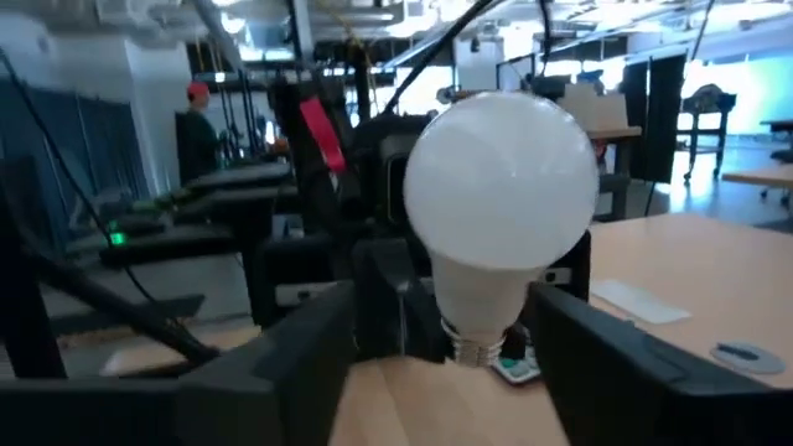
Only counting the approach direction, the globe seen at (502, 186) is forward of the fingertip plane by 0.5 inches.
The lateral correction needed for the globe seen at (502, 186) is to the right.
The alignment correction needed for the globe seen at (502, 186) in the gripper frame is 0.7 inches to the right and 1.0 inches up.
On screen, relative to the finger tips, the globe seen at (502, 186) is higher.
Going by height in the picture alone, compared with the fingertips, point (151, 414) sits lower.
